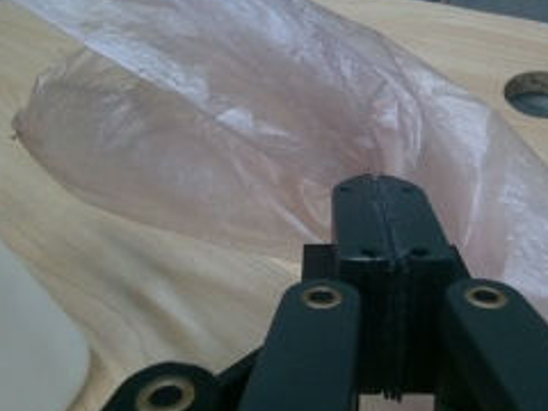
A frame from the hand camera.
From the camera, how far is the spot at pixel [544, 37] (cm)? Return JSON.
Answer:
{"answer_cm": 33.7}
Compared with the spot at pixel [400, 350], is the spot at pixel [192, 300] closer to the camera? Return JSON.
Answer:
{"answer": false}
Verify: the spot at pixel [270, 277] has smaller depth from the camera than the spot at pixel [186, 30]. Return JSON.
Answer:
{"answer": false}
